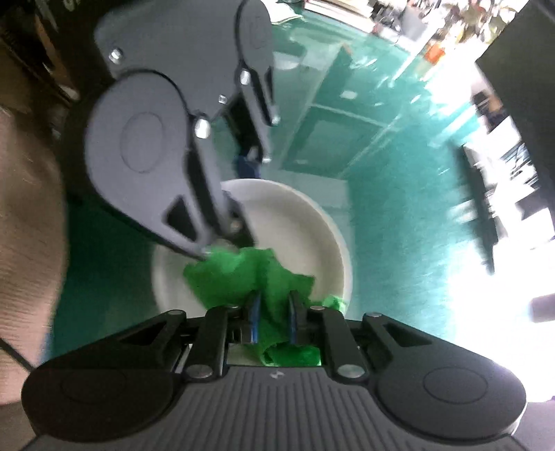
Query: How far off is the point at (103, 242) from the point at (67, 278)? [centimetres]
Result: 5.0
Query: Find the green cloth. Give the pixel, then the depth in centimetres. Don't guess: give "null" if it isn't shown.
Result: (242, 277), 12.8 cm
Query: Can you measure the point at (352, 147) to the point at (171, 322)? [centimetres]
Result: 27.3
